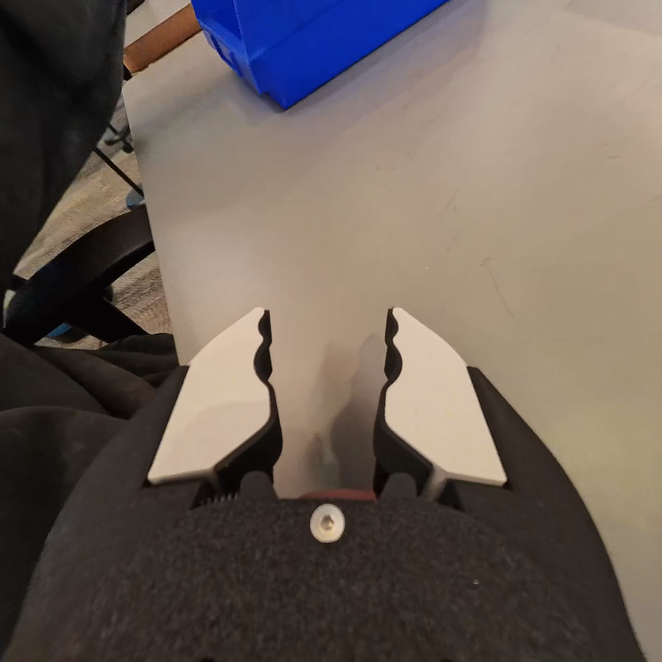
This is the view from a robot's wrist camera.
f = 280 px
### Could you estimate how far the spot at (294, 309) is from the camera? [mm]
Roughly 196 millimeters from the viewpoint.

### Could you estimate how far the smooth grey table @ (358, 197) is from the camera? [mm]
Roughly 222 millimeters from the viewpoint.

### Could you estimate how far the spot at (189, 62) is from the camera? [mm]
Roughly 444 millimeters from the viewpoint.

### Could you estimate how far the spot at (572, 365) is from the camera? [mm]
Roughly 135 millimeters from the viewpoint.

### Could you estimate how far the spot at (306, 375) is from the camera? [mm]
Roughly 174 millimeters from the viewpoint.

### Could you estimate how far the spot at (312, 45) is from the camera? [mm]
Roughly 268 millimeters from the viewpoint.

